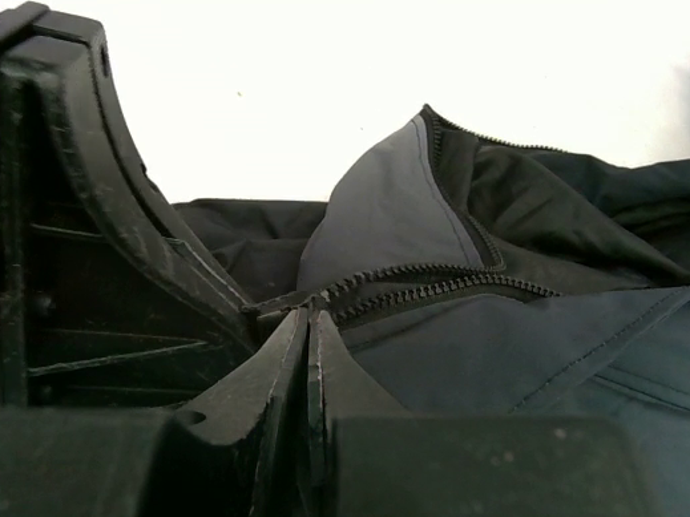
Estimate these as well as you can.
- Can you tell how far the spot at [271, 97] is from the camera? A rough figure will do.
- 43cm
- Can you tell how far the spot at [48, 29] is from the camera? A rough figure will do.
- 11cm
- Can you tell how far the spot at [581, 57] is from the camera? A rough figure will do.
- 49cm
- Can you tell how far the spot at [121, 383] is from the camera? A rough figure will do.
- 15cm
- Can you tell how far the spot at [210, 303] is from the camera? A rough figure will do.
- 15cm
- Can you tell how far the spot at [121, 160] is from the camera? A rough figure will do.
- 12cm
